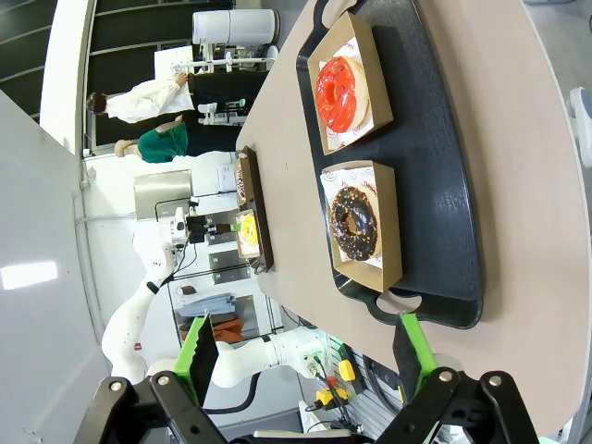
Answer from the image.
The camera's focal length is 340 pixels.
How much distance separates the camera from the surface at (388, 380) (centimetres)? 69.6 cm
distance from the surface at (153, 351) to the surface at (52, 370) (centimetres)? 187.0 cm
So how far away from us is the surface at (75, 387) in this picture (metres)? 2.462 m
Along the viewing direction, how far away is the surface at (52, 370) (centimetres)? 214.2 cm
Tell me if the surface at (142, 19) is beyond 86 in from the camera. yes
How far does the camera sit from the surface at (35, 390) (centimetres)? 178.9 cm
